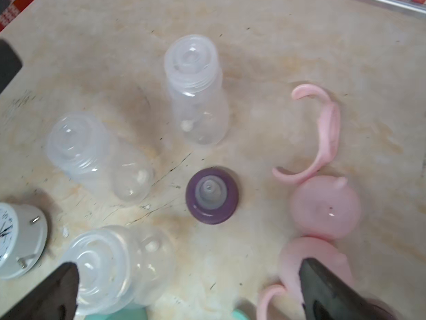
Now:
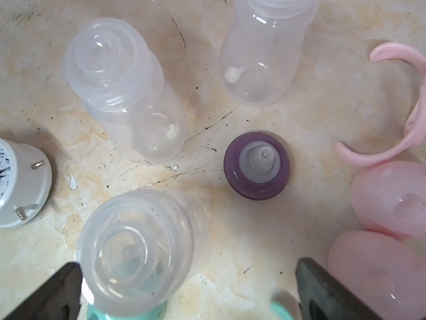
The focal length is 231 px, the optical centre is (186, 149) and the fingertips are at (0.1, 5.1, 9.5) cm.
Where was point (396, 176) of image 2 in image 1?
[313, 188]
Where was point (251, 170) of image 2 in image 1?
[204, 200]
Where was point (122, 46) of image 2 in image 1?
[84, 129]
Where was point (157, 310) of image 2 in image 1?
out of view
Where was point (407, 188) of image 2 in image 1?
[319, 197]
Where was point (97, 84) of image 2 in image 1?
[70, 156]
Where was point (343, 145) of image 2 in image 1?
[276, 169]
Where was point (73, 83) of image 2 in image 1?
[52, 158]
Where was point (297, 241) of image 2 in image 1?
[251, 255]
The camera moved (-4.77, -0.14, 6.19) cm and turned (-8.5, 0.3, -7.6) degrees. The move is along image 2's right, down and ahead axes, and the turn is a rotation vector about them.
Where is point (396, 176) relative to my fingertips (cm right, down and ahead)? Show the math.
In image 1: (313, 188)
Lens distortion: small
Corrected for the turn = (313, 188) rotated by (8.5, -0.3, 7.6) degrees = (305, 169)
Parallax in x = 305 - 396 = -91 px
Pixels from centre = 305 - 186 = 119 px
Depth = (focal length * move right - pixels from centre * move ahead) / parallax = (231 * (-4.77) - 119 * 6.19) / (-91) = (-1101.87 - 736.61) / (-91) = -1838.48 / (-91) = 20.2 cm
Right of the camera ~ 18.4 cm
Down from the camera ~ 2.2 cm
Offset = (right, down, depth) - fingertips = (18.4, 2.2, 20.2) - (0.1, 5.1, 9.5) = (18.3, -2.9, 10.7) cm
Between the fingers? no
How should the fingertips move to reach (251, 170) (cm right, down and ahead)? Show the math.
In image 1: (204, 200)
Lens distortion: small
Corrected for the turn = (204, 200) rotated by (8.5, -0.3, 7.6) degrees = (198, 167)
Parallax in x = 198 - 251 = -53 px
Pixels from centre = 198 - 186 = 12 px
Depth = (focal length * move right - pixels from centre * move ahead) / parallax = (231 * (-4.77) - 12 * 6.19) / (-53) = (-1101.87 - 74.28) / (-53) = -1176.15 / (-53) = 22.2 cm
Right of the camera = (x - centre x) * depth / focal length = (251 - 186) * 22.2 / 231 = 6.2 cm
Down from the camera = (y - centre y) * depth / focal length = (170 - 149) * 22.2 / 231 = 2.0 cm
Offset = (right, down, depth) - fingertips = (6.2, 2.0, 22.2) - (0.1, 5.1, 9.5) = (6.1, -3.1, 12.7) cm
Between the fingers? no
